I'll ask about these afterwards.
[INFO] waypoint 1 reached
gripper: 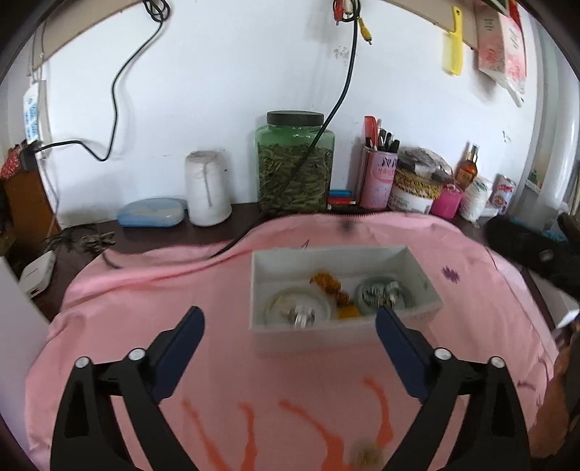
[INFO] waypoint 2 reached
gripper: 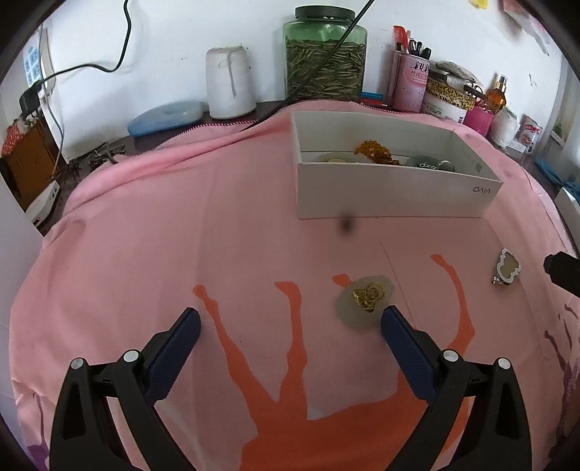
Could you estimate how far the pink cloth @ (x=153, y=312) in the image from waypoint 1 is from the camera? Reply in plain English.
I'd say 21.0 centimeters.

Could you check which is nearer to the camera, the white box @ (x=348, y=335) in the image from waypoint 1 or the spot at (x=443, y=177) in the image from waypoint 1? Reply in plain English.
The closer one is the white box @ (x=348, y=335) in the image from waypoint 1.

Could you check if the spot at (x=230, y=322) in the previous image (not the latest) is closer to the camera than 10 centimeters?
No.

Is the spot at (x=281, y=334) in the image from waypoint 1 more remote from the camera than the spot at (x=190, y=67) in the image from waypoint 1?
No.

